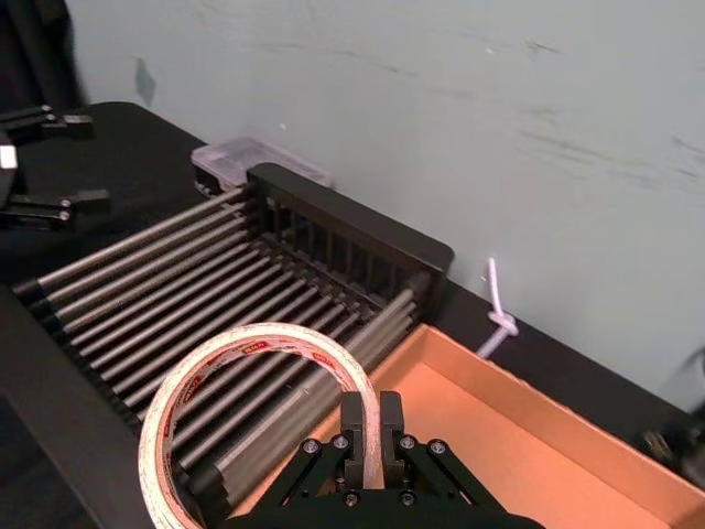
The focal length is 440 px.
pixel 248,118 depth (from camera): 22 inches
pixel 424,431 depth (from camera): 12 inches
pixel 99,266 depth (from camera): 13 inches
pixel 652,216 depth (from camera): 12 inches
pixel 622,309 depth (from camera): 13 inches
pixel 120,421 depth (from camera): 8 inches
